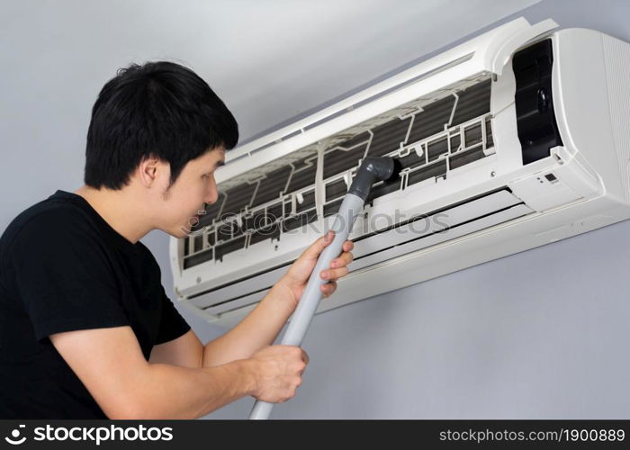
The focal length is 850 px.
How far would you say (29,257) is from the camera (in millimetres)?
1244

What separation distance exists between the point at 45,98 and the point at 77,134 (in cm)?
16

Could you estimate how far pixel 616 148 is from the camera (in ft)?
5.05

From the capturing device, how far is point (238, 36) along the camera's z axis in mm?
1932

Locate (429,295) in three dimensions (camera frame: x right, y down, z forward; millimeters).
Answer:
(248, 152, 1845)

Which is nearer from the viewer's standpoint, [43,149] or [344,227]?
[344,227]

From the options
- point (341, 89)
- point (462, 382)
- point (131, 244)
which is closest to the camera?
point (131, 244)

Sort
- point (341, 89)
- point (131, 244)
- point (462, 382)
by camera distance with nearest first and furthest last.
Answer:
point (131, 244) < point (462, 382) < point (341, 89)

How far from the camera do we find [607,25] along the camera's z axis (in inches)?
66.6

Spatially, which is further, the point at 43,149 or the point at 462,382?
the point at 43,149

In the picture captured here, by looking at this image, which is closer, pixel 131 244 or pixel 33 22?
pixel 131 244

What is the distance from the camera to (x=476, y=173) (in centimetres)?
157

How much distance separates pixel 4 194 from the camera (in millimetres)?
2518

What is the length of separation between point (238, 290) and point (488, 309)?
1.98 feet

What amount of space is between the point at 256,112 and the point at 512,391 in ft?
3.33

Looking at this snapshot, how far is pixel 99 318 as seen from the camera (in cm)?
121

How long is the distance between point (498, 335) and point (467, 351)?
0.08 meters

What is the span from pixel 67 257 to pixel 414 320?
852 millimetres

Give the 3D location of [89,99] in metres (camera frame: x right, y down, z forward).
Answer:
(-0.57, -0.32, 2.18)

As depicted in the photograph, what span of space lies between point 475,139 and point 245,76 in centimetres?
69

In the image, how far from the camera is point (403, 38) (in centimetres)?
195

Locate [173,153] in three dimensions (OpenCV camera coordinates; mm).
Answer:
(-233, -118, 1404)

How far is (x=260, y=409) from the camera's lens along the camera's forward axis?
144 cm
